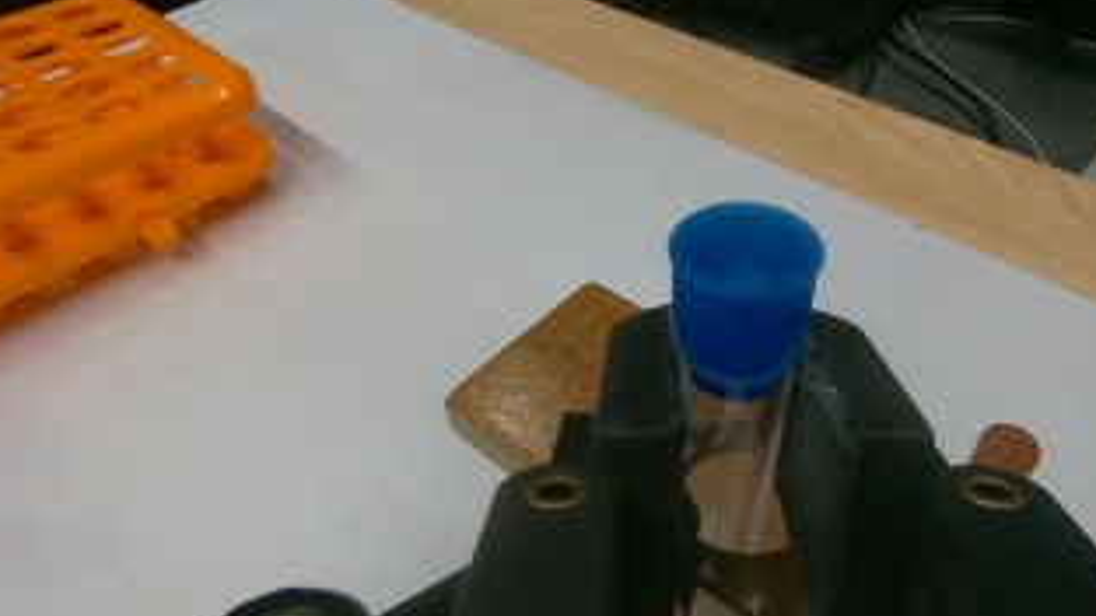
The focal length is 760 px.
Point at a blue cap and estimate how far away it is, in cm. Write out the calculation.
Location: (744, 246)
Endpoints: (745, 204), (745, 397)
Apparent size = 397 - 204 = 193 px
Real size ≈ 1.9 cm
Distance from the camera = focal length · real size / apparent size = 760 · 1.9 / 193 = 7.5 cm
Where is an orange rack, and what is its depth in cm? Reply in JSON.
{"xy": [85, 138], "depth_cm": 24.0}
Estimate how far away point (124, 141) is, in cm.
24.4
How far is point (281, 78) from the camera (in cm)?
36.0
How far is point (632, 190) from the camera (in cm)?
29.5
